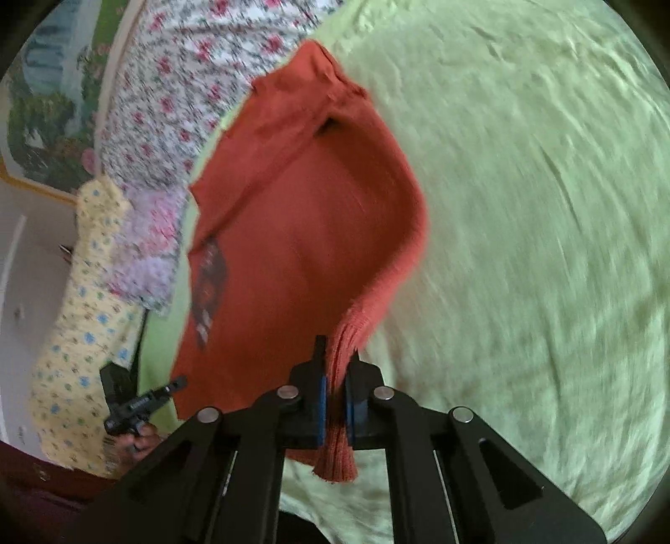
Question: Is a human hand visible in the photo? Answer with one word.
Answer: Yes

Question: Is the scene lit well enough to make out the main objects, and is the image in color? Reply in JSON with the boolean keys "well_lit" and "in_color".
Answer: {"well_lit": true, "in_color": true}

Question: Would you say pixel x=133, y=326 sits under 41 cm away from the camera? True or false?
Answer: False.

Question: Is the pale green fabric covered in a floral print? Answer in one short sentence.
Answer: No, the pale green fabric is plain.

